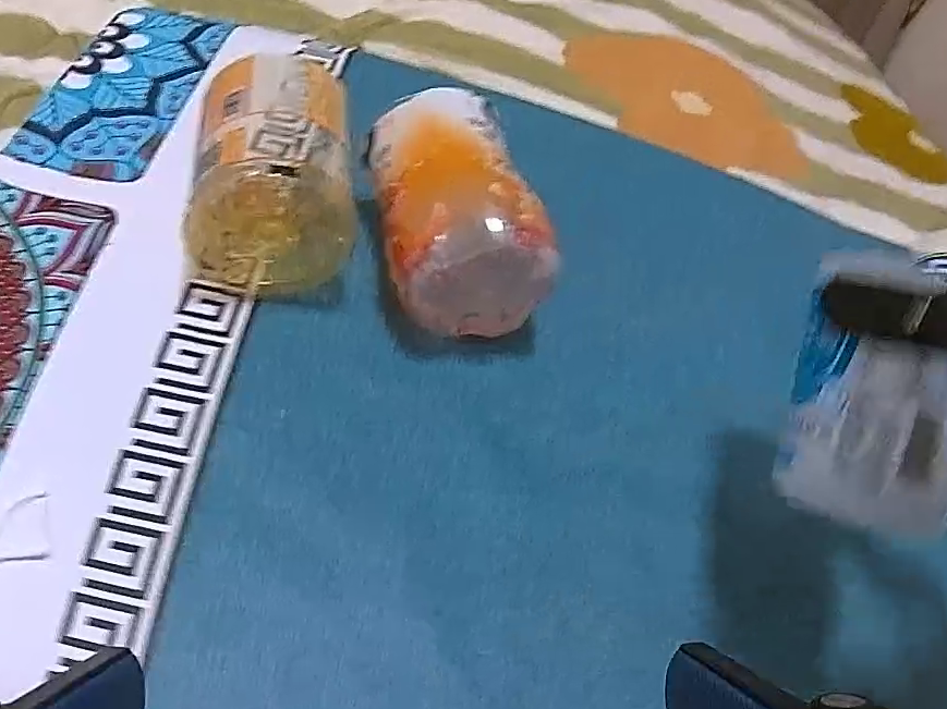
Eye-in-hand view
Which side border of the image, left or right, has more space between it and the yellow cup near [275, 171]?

right

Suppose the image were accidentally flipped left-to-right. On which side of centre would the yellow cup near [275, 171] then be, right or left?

right

